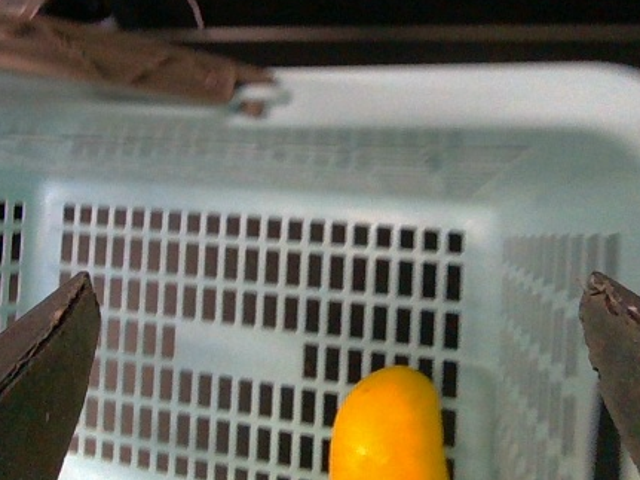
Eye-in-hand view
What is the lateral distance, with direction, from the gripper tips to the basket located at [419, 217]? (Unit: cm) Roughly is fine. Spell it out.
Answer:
eight centimetres to the right
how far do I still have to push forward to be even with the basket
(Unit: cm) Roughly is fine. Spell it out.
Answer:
twenty-two centimetres
